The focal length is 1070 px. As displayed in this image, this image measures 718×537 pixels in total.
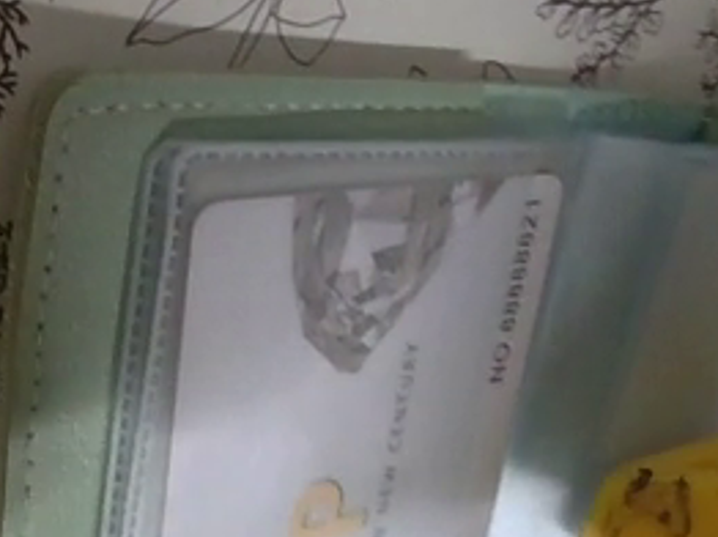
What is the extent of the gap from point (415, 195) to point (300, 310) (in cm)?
1.9

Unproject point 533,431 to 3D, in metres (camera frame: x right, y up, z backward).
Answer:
(0.023, -0.022, -0.152)

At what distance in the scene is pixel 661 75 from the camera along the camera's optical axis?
0.517ft

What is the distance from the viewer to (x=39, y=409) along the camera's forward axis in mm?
105

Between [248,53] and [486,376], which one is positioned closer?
[248,53]

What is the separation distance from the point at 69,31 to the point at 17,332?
0.099 feet

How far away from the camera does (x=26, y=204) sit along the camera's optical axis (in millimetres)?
100

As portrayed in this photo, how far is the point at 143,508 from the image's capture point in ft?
0.368

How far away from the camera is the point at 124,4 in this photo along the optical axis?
10.0cm

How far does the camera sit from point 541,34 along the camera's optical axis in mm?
138

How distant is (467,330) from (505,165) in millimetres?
21

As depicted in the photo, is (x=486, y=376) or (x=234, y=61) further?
(x=486, y=376)

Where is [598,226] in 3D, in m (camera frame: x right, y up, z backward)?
(0.031, 0.006, -0.147)

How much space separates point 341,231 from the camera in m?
0.116

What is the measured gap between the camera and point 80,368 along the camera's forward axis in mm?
105

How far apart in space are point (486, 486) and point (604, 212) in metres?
0.040

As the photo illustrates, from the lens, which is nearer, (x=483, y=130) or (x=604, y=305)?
(x=483, y=130)

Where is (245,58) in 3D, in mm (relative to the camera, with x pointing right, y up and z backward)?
(-12, 22, -111)

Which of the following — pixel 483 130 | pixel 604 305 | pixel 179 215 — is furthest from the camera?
pixel 604 305

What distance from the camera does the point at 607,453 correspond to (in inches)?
6.44

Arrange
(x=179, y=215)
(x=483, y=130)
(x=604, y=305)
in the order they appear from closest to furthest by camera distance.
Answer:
(x=179, y=215) < (x=483, y=130) < (x=604, y=305)

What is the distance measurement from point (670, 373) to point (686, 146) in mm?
35

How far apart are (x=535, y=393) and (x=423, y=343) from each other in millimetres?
25
